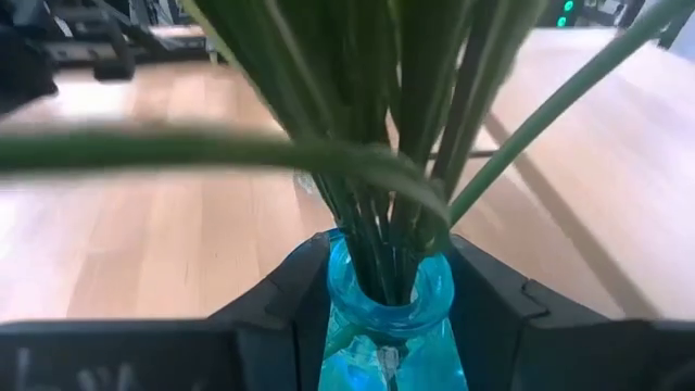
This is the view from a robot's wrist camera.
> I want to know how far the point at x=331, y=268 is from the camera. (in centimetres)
9.2 cm.
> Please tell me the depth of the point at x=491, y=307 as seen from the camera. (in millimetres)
69 mm.
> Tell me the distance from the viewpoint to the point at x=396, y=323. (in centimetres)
8.7 cm.
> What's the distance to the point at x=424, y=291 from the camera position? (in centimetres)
9.2 cm.
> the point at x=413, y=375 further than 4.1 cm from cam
Yes.
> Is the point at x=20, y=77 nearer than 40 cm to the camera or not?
Yes.
